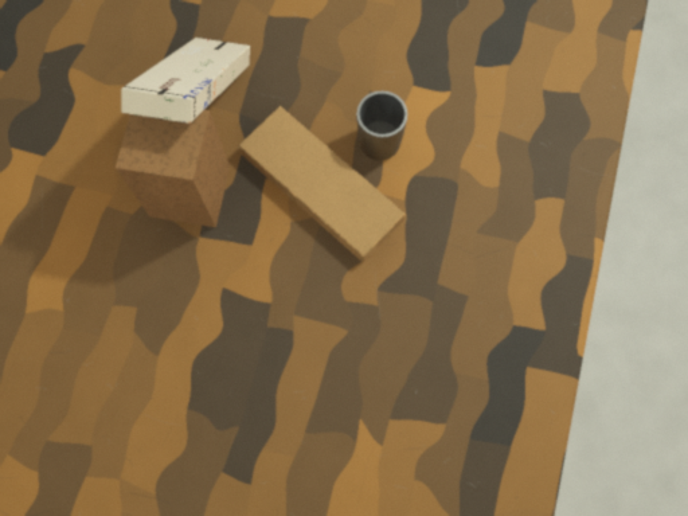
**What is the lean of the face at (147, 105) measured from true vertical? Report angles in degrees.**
approx. 47°

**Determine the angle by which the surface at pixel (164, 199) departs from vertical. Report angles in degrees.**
approx. 0°

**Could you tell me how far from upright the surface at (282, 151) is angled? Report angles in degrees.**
approx. 90°

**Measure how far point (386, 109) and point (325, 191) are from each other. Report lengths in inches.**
approx. 2.8 in

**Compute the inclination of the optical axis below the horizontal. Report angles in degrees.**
approx. 73°

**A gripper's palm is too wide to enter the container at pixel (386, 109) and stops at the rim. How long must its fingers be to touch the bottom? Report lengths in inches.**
approx. 1.5 in

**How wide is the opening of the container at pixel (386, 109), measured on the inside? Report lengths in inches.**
approx. 1.2 in

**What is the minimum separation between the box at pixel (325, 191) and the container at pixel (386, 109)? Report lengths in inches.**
approx. 0.7 in

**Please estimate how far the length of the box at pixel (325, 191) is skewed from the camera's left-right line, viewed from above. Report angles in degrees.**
approx. 43°

